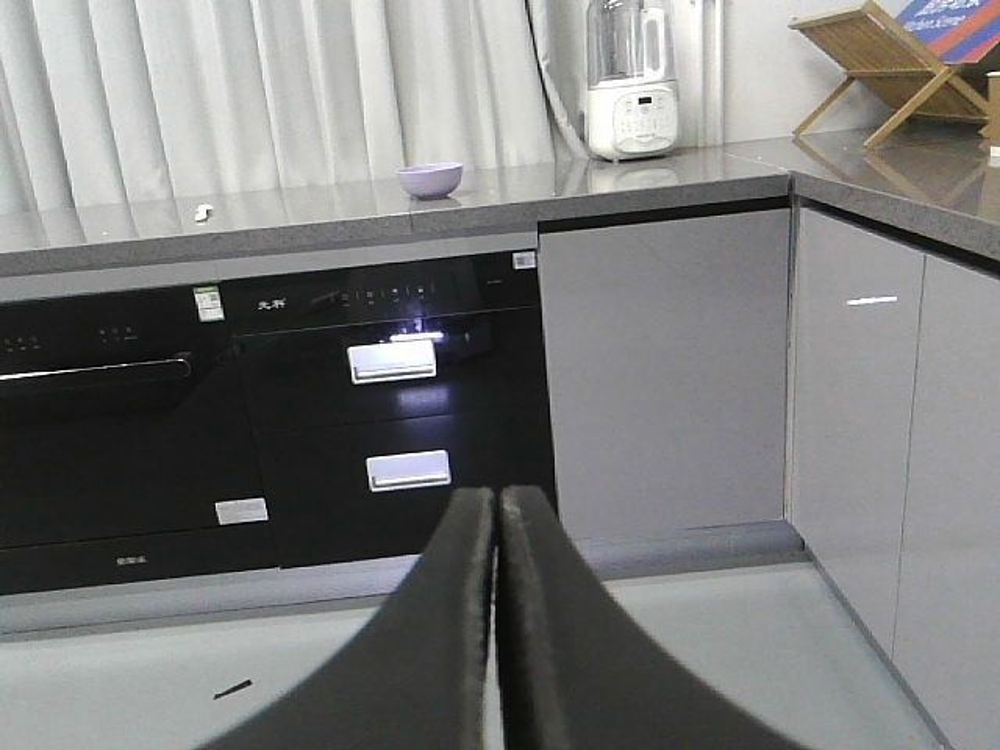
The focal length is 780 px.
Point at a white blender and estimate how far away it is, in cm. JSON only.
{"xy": [632, 88], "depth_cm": 167.7}
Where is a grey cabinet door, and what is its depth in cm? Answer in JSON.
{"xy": [664, 367], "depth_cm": 149.1}
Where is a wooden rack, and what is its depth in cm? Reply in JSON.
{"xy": [891, 61], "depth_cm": 152.4}
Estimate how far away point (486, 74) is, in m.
1.93
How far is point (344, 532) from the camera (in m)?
1.59
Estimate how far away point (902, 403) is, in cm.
108.5
